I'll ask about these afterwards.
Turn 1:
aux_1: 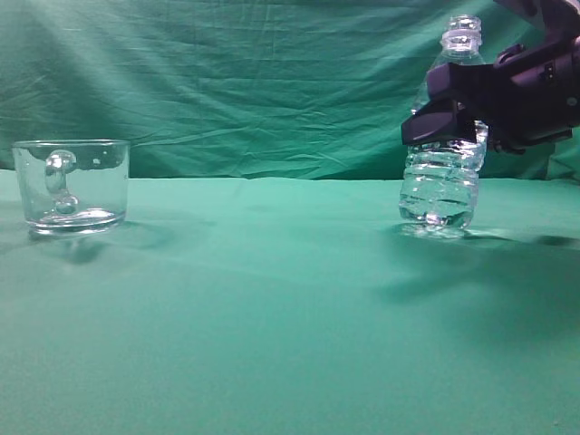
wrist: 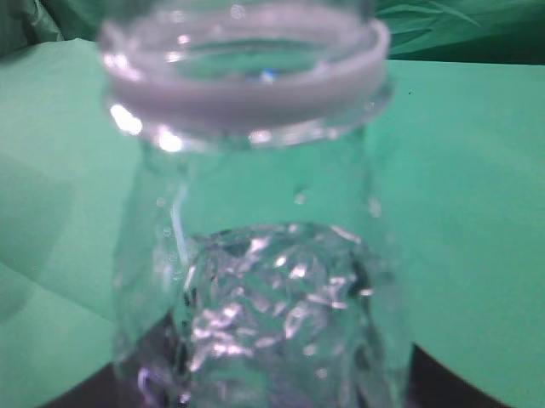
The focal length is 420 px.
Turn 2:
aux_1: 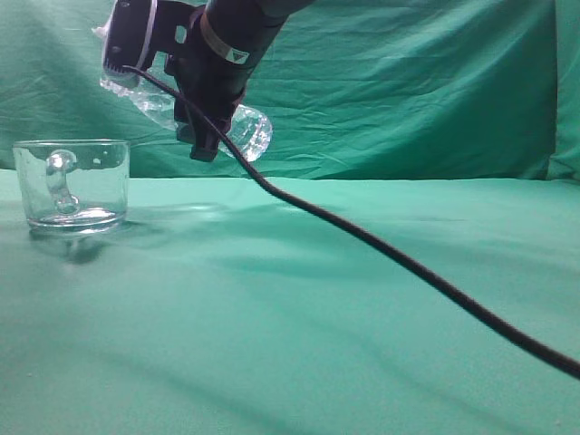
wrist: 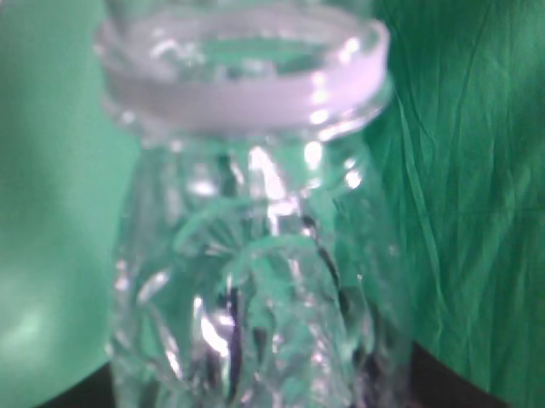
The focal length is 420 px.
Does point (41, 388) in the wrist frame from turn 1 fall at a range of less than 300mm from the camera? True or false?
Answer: true
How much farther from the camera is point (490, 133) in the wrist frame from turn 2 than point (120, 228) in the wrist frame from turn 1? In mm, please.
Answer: 73mm
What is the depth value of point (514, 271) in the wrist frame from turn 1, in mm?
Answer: 205mm
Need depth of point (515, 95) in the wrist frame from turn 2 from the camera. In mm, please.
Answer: 357mm
